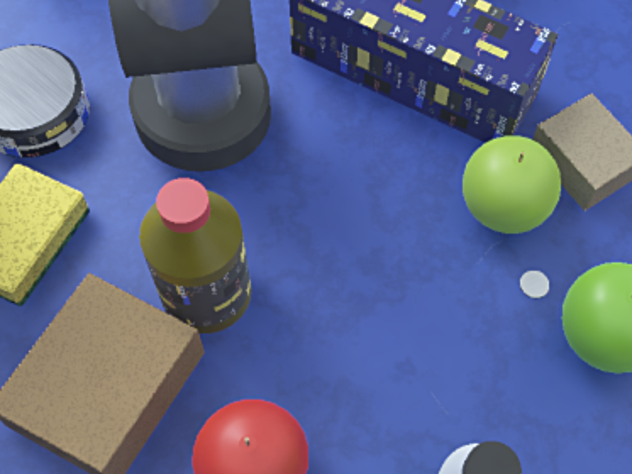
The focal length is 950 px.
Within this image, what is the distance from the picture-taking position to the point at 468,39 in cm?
69.4

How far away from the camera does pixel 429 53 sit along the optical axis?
68.8cm

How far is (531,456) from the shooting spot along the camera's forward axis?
62.7 centimetres

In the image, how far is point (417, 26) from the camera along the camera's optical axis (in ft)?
2.295

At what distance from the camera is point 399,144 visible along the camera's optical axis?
741mm

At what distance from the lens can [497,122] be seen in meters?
0.711

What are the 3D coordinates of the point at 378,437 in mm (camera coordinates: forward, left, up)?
(635, -43, -135)

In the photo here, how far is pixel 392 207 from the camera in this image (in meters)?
0.715

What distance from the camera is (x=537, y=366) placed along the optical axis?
0.656 metres

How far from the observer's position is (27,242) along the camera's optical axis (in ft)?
2.208
